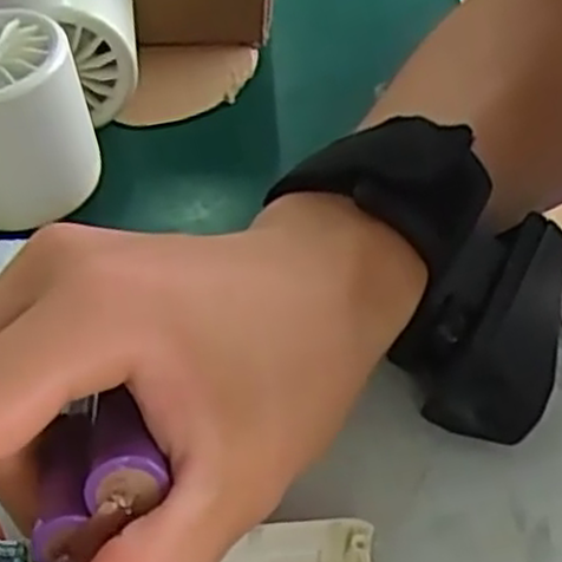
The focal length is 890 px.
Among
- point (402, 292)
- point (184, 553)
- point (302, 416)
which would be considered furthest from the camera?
point (402, 292)

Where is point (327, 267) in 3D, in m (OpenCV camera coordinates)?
(0.011, -0.003, 0.214)

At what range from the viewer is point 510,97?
0.967ft

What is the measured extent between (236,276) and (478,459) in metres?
0.11

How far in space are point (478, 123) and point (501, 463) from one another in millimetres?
106

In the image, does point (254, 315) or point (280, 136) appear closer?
point (254, 315)

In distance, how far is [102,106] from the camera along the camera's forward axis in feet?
1.15

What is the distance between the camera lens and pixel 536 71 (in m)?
0.30

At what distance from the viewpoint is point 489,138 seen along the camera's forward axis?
0.972 ft

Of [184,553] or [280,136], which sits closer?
[184,553]

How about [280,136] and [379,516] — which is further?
[280,136]

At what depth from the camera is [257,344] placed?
0.18 m

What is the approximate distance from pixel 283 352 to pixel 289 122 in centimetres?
21.1

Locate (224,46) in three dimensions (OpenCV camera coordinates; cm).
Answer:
(-2.5, -10.0, 40.0)

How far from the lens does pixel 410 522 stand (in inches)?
9.57

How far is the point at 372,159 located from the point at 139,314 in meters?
0.09

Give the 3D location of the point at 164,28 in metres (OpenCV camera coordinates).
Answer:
(-0.050, -0.106, 0.392)

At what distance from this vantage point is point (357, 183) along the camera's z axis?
0.24 m

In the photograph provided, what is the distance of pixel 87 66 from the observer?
1.112 ft

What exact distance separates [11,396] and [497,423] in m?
0.14

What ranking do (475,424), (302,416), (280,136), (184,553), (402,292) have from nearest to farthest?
(184,553) → (302,416) → (402,292) → (475,424) → (280,136)

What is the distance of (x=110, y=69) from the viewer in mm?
342
